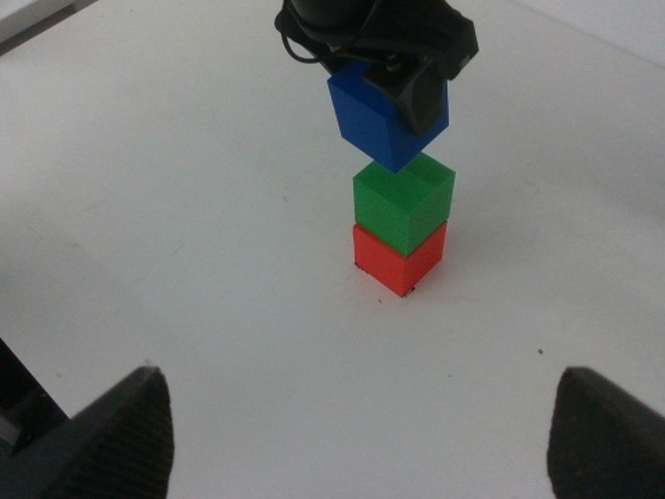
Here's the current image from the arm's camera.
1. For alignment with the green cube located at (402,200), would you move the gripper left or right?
Right
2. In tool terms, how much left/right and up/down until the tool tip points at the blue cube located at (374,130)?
Right 1.9cm, up 1.1cm
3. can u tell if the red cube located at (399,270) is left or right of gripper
Right
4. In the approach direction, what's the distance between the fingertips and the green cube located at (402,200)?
28.9cm
